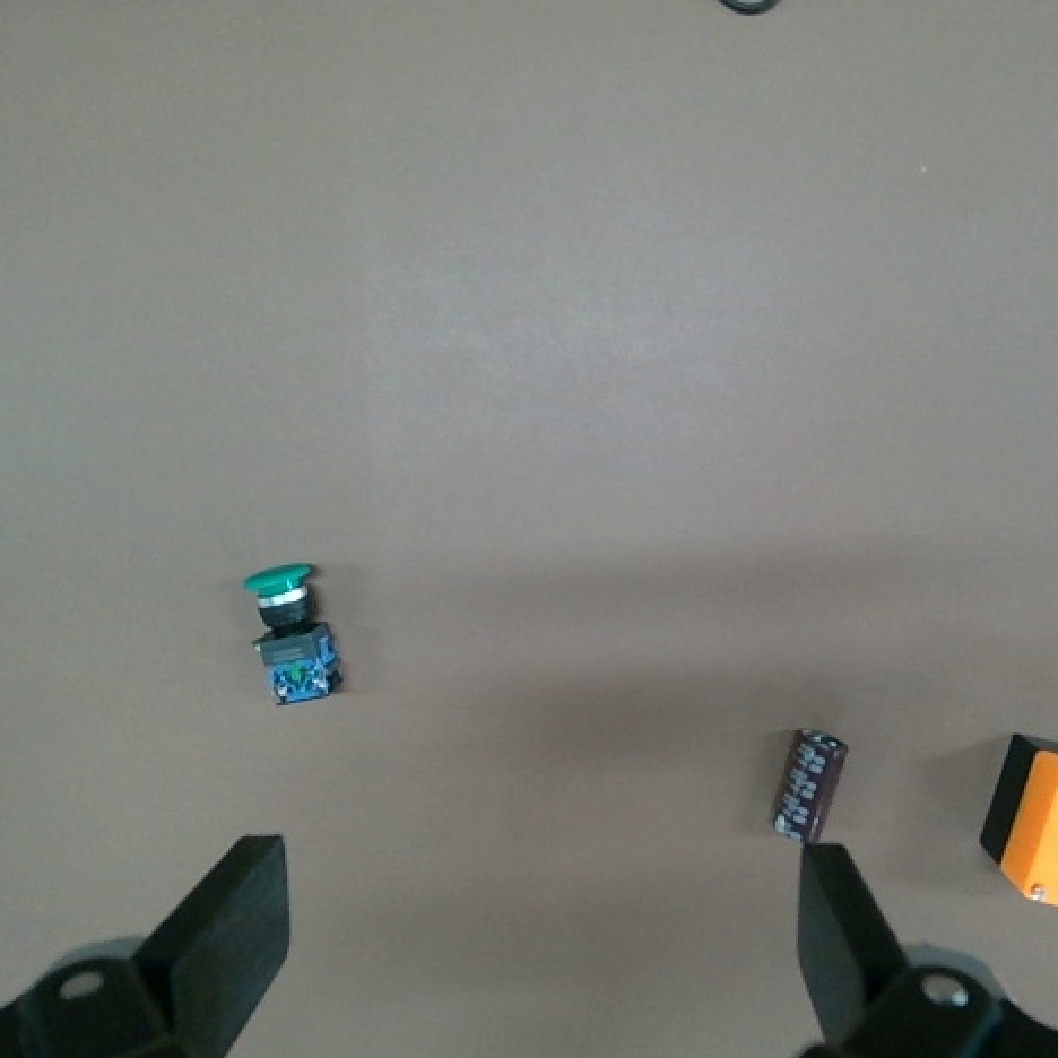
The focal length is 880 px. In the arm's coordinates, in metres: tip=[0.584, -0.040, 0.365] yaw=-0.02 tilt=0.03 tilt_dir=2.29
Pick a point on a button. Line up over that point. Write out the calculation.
Button: pixel (290, 636)
Where the gripper would land: (597, 588)
Offset right in the picture ≈ -0.177 m
Offset up in the picture ≈ -0.023 m
Picture right, in the arm's axes = (cos(yaw), sin(yaw)) = (cos(-0.02), sin(-0.02)) = (1.000, -0.020)
Picture up, in the arm's axes = (-sin(yaw), cos(yaw)) = (0.020, 1.000)
Move = offset right × picture right + offset up × picture up = -0.177 × (1.000, -0.020) + (-0.023) × (0.020, 1.000) = (-0.177, -0.019) m
Target = tip + move = (0.584, -0.040) + (-0.177, -0.019) = (0.407, -0.059) m
Length of the move = √((-0.177)² + (-0.019)²) = 0.178 m
Already lined up (within 0.02 m)? 0.178 ≥ 0.02, so no
